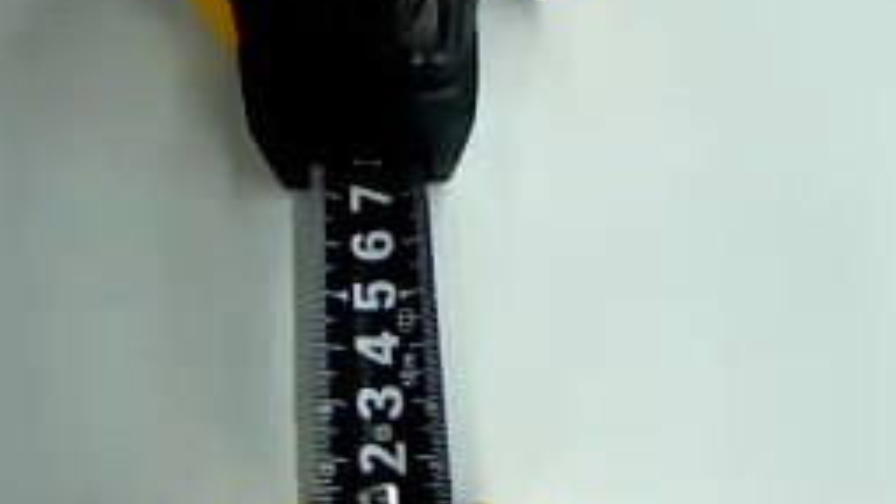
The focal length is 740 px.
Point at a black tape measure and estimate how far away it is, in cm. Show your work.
Location: (376, 362)
Endpoints: (318, 378), (440, 370)
Span in the image = sqrt((440 - 318)^2 + (378 - 370)^2) = 122 px
True span ≈ 2.1 cm
Depth = focal length * true span / span in the image = 740 * 2.1 / 122 = 12.7 cm
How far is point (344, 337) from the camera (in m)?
0.13
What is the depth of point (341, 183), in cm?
14.0
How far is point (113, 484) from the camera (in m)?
0.13
